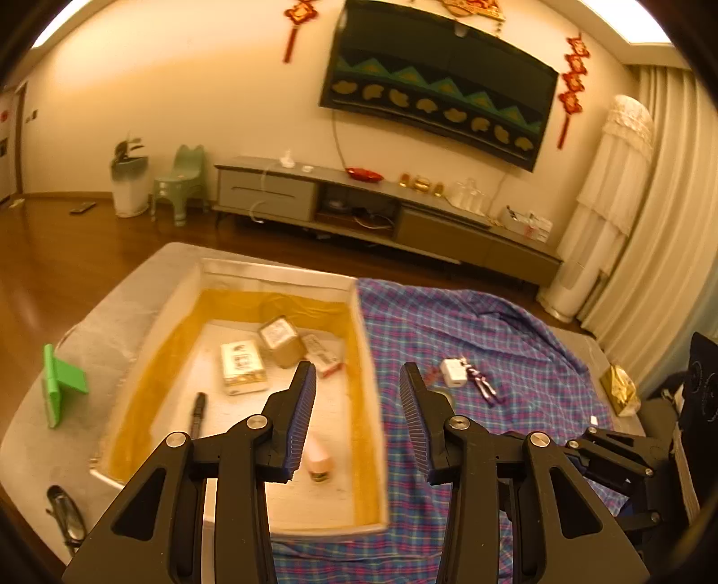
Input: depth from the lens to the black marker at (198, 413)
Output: Approximately 10.6 inches
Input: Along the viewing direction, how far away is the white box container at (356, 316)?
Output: Approximately 13.1 inches
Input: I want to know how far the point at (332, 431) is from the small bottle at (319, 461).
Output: Approximately 3.0 inches
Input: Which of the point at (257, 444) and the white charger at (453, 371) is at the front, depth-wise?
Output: The point at (257, 444)
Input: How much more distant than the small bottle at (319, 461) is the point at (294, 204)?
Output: Approximately 48.7 inches
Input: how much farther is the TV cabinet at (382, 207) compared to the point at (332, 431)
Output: Approximately 55.9 inches
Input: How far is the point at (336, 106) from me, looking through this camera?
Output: Approximately 52.5 inches
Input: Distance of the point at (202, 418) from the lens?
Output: Approximately 10.7 inches
